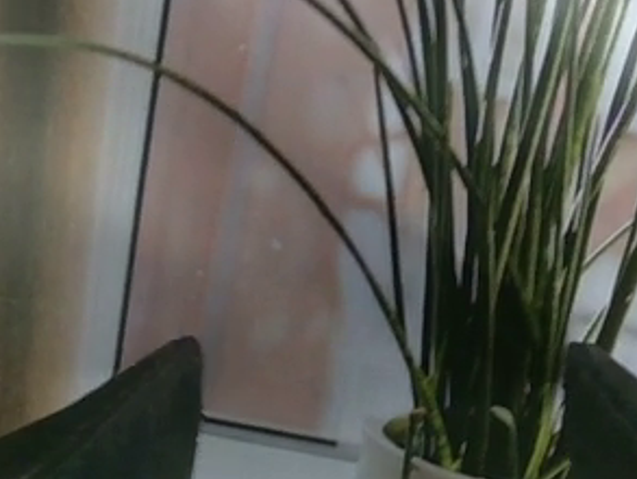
(1) Looking at this photo, what's the depth of pixel (579, 179)?
Solution: around 15.3 cm
(2) Pixel (140, 31) is how far from pixel (388, 53)?
Solution: around 4.0 cm
(3) Based on this photo, what's the distance between pixel (92, 212) and pixel (594, 271)?
Solution: around 9.2 cm
(4) How far away from the viewer does pixel (140, 31) sit?
Solution: around 14.0 cm
(5) Find out if pixel (594, 271) is farther than 40 cm from the camera
Solution: no
(6) Depth of pixel (55, 236) from the viewer?
Solution: around 14.9 cm
(7) Work out how far pixel (164, 218) is from pixel (55, 236).
Solution: around 1.8 cm
